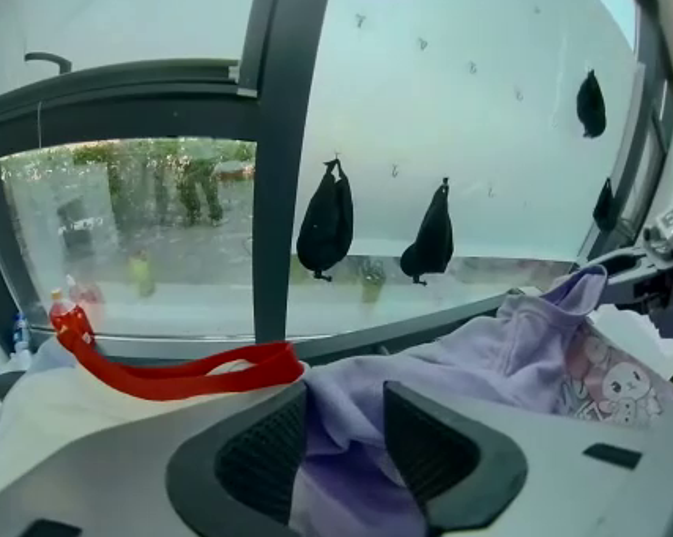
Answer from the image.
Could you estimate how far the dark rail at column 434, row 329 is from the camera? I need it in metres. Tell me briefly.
Looks like 0.219 meters.

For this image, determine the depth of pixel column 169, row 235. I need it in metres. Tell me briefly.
That's 0.486 meters.

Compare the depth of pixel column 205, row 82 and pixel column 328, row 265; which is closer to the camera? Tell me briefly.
That would be pixel column 205, row 82.

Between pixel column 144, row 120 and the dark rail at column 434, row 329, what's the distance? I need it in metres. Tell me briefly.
They're about 0.534 meters apart.

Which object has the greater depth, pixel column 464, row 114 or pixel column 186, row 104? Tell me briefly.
Pixel column 464, row 114 is more distant.

